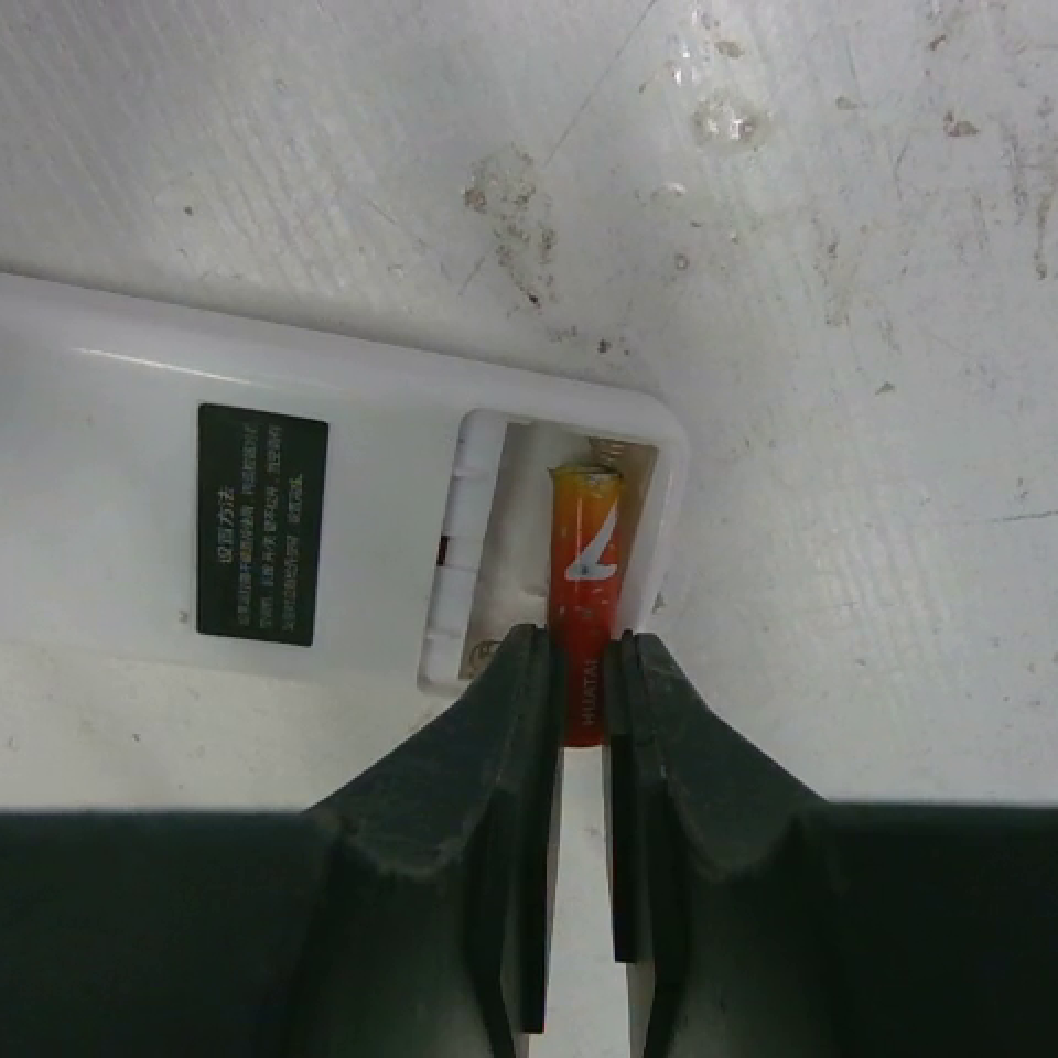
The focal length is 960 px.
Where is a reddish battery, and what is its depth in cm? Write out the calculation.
Location: (585, 519)
Edge pixels: (583, 746), (588, 466)
Apparent size = √((588 − 583)² + (746 − 466)²) = 280 px
Physical size ≈ 4.3 cm
Depth = focal length × physical size / apparent size = 960 × 4.3 / 280 = 14.7 cm
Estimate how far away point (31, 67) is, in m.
0.12
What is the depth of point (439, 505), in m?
0.14
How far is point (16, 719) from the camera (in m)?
0.17
